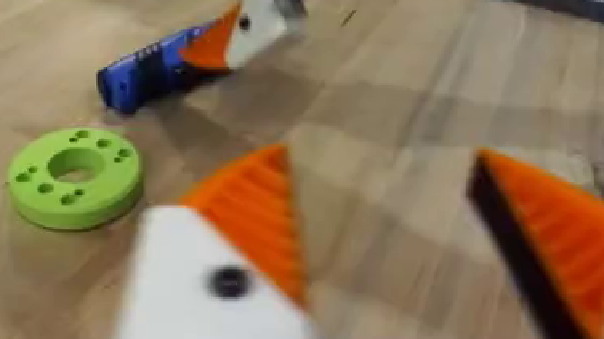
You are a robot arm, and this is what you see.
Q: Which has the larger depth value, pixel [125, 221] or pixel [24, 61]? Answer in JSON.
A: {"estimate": "pixel [24, 61]"}
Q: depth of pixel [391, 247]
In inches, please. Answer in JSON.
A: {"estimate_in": 15.8}
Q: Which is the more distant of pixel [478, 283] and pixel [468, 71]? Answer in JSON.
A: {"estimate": "pixel [468, 71]"}
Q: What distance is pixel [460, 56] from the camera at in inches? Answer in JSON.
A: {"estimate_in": 24.9}
